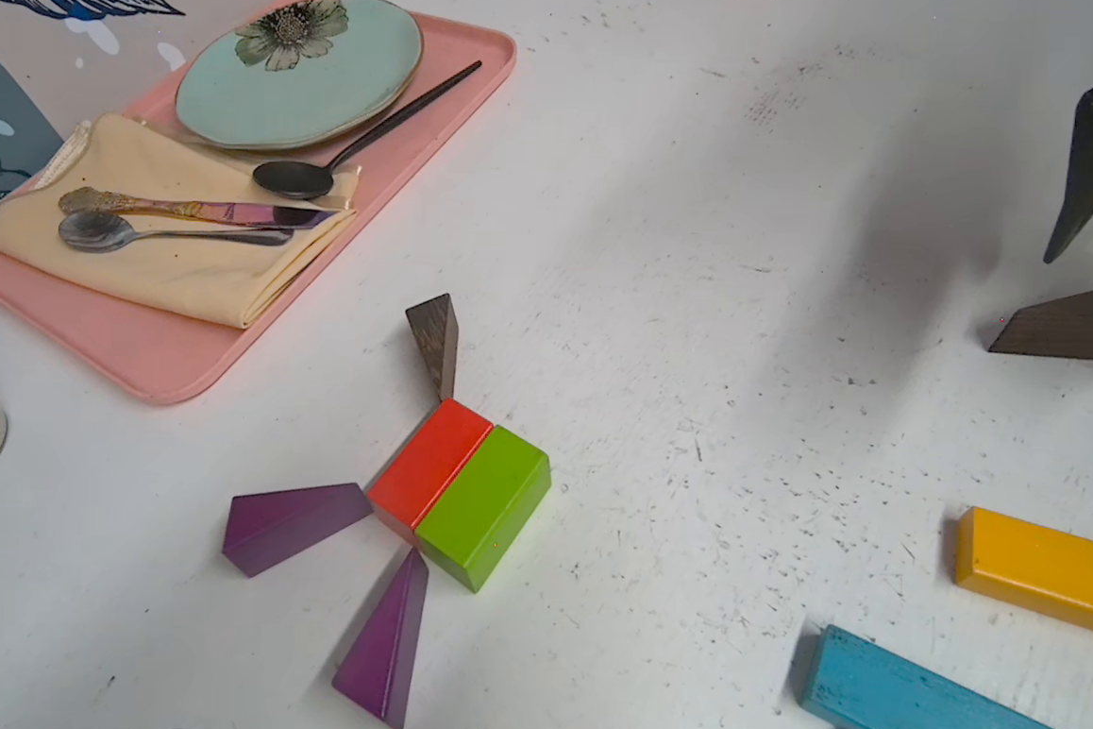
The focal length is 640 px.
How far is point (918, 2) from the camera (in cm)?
49.5
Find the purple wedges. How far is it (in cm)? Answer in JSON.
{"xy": [292, 524], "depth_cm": 28.8}
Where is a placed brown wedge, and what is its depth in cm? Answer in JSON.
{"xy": [435, 347], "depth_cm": 32.7}
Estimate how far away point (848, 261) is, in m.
0.362
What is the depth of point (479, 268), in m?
0.395
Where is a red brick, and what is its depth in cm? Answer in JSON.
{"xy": [428, 461], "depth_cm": 29.1}
